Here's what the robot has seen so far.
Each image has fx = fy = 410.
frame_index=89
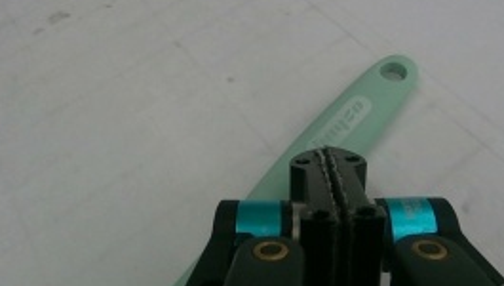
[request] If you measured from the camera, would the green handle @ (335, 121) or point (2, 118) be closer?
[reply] the green handle @ (335, 121)
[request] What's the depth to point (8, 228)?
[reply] roughly 12.1 centimetres
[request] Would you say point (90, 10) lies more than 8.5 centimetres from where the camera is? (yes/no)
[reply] yes
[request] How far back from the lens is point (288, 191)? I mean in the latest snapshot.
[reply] roughly 9.9 centimetres
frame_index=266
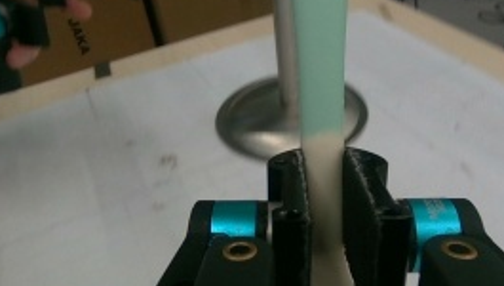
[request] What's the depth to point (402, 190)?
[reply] roughly 31.1 centimetres
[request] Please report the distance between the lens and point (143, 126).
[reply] roughly 42.1 centimetres
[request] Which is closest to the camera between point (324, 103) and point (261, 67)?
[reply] point (324, 103)
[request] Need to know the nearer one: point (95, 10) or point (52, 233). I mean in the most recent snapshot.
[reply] point (52, 233)
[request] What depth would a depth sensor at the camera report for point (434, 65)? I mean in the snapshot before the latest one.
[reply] roughly 12.9 centimetres
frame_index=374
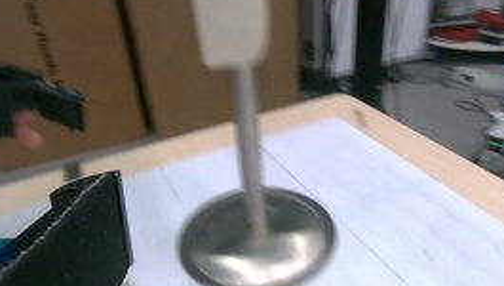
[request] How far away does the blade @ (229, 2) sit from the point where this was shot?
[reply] roughly 28.8 centimetres
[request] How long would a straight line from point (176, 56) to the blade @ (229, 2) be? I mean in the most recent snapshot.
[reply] roughly 154.7 centimetres
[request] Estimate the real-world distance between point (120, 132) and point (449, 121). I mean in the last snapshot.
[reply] roughly 157.7 centimetres
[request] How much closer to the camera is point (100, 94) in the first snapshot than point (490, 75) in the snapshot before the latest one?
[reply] 28.7 centimetres
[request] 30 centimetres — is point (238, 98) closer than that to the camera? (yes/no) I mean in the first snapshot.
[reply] yes
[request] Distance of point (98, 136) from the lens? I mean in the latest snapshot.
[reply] roughly 189.4 centimetres
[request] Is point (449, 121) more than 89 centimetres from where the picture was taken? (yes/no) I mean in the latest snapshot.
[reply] yes
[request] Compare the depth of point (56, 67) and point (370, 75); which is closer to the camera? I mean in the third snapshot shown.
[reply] point (370, 75)
